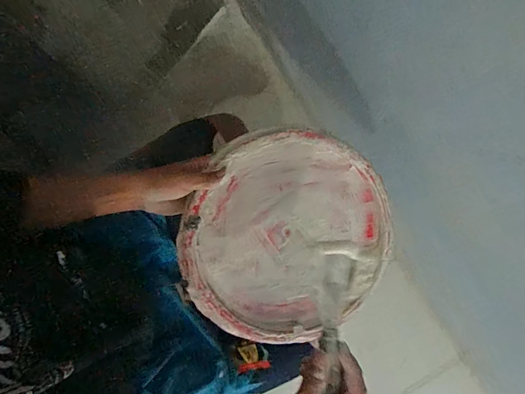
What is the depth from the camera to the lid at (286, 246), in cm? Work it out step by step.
Edges: (286, 128), (286, 344)
Real size parallel to the image plane: about 30.9 cm
Size in the image = 344 - 128 = 216 px
Focal length: about 360 px
Distance from the camera = focal length * real size / size in the image = 360 * 30.9 / 216 = 51.5 cm
